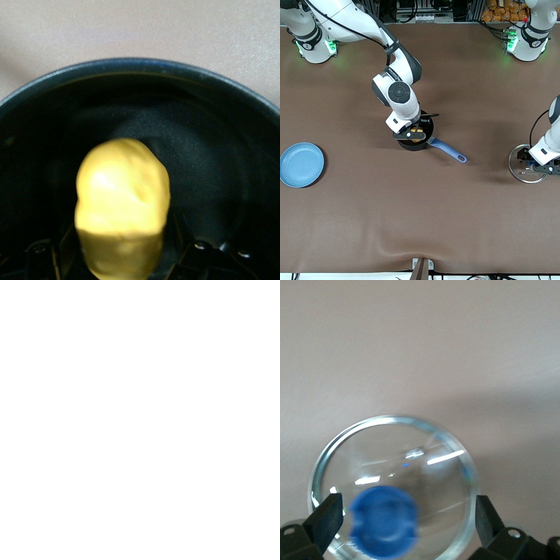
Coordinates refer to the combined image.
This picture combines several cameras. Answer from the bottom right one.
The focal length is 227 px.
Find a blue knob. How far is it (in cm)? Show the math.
Pixel: (383, 519)
Endpoints: (353, 522), (417, 522)
Apparent size = 417 − 353 = 64 px
True size ≈ 5.2 cm
Depth = focal length × true size ÷ apparent size = 227 × 5.2 ÷ 64 = 18.4 cm
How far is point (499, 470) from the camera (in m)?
0.229
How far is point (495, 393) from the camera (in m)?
0.225
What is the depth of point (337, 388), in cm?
22.9
